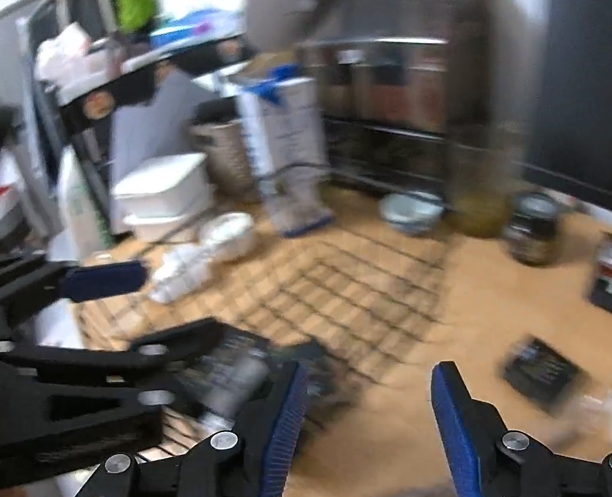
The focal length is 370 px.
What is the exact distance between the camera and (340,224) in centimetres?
49.1

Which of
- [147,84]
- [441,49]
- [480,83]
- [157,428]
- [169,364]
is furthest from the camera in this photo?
[147,84]

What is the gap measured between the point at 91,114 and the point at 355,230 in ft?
1.523

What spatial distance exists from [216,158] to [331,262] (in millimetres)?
261

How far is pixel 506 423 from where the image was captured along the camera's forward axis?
8.93 inches

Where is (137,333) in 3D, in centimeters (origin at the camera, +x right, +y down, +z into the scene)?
(-20.7, 9.6, 40.4)

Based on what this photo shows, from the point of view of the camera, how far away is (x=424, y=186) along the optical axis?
449 millimetres

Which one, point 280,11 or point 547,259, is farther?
point 280,11

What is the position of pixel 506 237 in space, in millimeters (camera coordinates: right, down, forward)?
(223, -15, 369)

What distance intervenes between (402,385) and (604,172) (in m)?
0.247

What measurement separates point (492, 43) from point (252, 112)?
1.080 ft

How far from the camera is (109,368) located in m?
0.112

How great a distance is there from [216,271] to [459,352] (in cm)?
31.0

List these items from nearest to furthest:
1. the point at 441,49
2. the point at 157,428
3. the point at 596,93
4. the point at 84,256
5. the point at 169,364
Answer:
1. the point at 157,428
2. the point at 169,364
3. the point at 596,93
4. the point at 441,49
5. the point at 84,256

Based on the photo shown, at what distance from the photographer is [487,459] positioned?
0.205ft

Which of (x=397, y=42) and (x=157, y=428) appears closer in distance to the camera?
(x=157, y=428)

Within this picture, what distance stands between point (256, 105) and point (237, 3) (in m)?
0.577

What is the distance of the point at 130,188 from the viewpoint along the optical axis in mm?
512

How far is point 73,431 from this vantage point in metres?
0.081

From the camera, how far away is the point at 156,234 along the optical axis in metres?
0.542

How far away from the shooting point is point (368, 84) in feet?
1.415

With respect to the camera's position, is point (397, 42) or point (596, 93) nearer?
point (596, 93)

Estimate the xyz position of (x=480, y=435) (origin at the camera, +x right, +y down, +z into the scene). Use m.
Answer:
(0.039, 0.044, 0.070)
